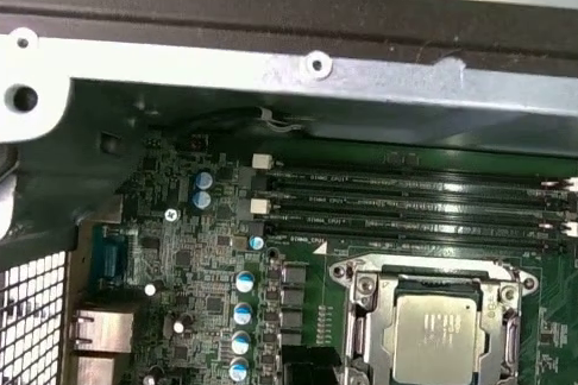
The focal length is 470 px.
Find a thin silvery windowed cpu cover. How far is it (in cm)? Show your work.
Position in the image: (375, 336)
Opposite edges: (345, 327), (519, 337)
Size in the image = sqrt((519 - 345)^2 + (337 - 327)^2) = 174 px
Actual size ≈ 8.4 cm
Depth = focal length * actual size / size in the image = 470 * 8.4 / 174 = 22.7 cm
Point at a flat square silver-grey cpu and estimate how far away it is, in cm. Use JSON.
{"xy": [435, 336], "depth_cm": 22.0}
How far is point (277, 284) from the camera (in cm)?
22.6
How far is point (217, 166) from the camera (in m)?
0.23
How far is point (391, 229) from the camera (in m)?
0.23
